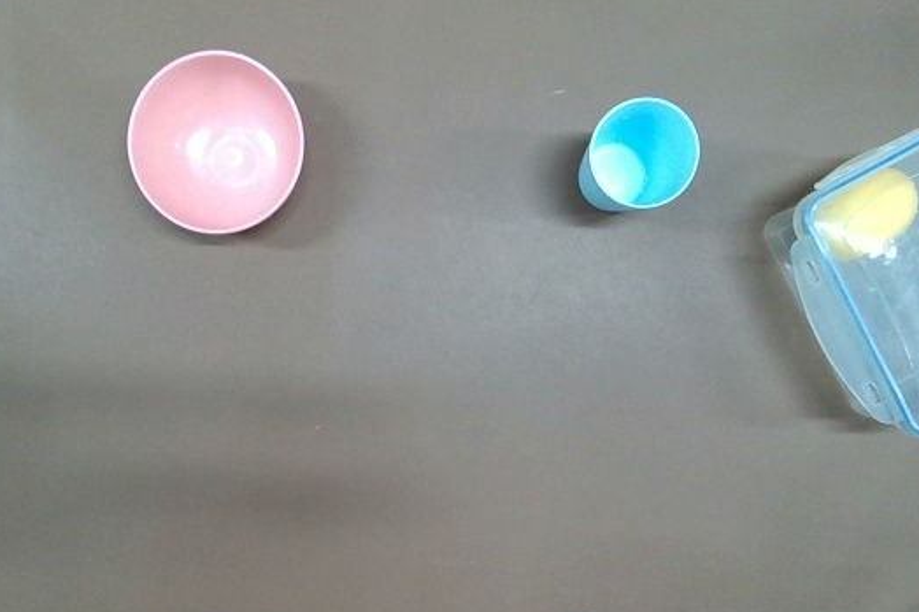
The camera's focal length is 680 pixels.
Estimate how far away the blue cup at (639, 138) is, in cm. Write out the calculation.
Actual span ≈ 8.6 cm
Opposite edges: (639, 99), (639, 209)
Span in the image = 209 - 99 = 110 px
Depth = focal length * actual span / span in the image = 680 * 8.6 / 110 = 53.2 cm
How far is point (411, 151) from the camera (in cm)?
54.7
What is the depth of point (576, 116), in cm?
54.0
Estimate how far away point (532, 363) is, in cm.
56.0
